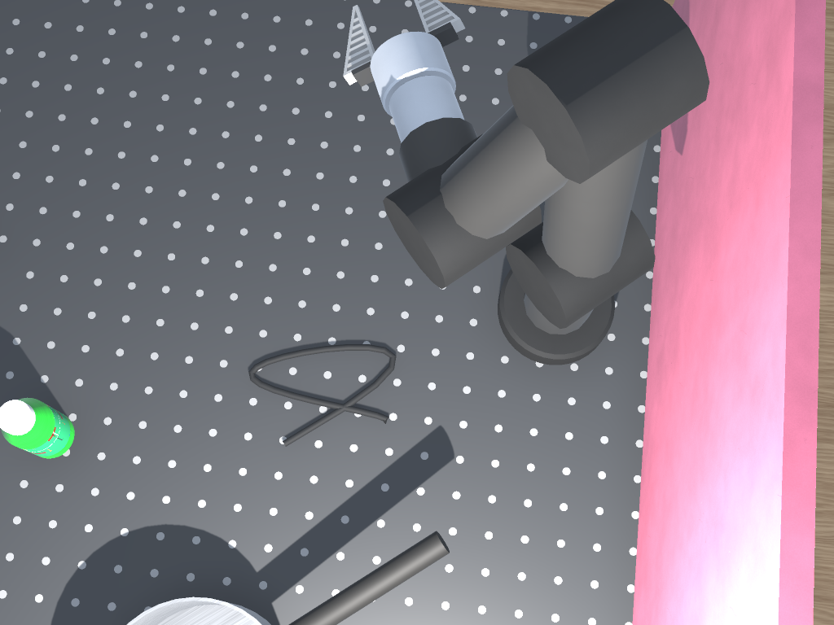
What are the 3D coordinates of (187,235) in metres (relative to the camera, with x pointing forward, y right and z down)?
(1.175, -0.234, -0.079)

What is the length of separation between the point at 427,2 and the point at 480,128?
222 mm

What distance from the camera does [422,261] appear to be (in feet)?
3.021

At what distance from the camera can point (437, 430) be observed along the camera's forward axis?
1127 mm

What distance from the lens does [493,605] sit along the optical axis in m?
1.085

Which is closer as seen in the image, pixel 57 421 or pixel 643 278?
pixel 57 421

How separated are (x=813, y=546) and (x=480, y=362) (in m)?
0.510

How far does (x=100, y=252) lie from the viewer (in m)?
1.170

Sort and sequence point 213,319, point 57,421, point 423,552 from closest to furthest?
point 423,552 < point 57,421 < point 213,319

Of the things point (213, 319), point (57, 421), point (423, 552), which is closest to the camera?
point (423, 552)

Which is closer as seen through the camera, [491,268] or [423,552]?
[423,552]

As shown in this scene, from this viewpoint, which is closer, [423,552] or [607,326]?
[423,552]

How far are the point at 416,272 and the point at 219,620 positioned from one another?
388mm

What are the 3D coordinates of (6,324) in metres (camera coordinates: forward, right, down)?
(1.150, -0.411, 0.012)

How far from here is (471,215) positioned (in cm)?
85.3

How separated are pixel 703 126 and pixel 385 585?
0.483 meters

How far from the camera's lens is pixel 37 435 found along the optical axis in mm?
1038

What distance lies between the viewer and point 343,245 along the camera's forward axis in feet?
3.851

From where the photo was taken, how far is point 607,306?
3.686ft

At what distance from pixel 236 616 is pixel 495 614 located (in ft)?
0.797

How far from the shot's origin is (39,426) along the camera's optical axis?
103.6cm

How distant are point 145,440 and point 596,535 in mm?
446

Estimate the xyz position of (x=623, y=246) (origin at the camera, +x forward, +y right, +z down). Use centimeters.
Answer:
(94.6, 17.0, -5.5)
